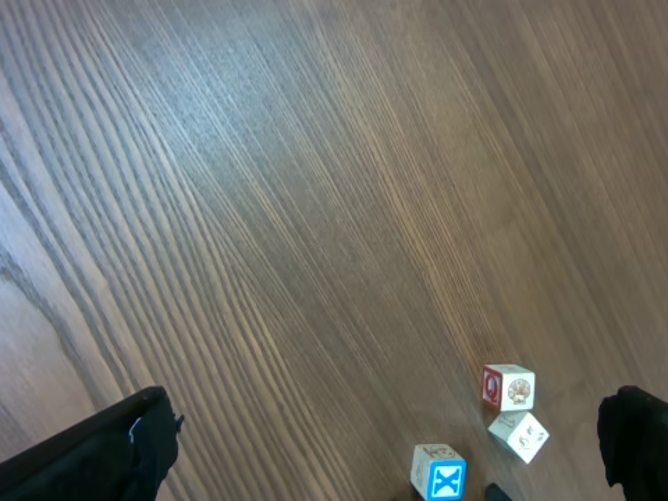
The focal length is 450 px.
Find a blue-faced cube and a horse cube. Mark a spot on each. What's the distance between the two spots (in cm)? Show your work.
Blue-faced cube: pixel (439, 473), depth ~ 32.8 cm
Horse cube: pixel (515, 426), depth ~ 35.6 cm
Gap across the image ~ 6.8 cm
Depth gap = 35.6 - 32.8 = 2.8 cm
Distance = sqrt(gap across the image**2 + depth gap**2) = sqrt(6.8**2 + 2.8**2) = 7.4 cm
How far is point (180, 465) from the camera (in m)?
0.297
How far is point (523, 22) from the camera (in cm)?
39.5
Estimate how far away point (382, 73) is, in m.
0.348
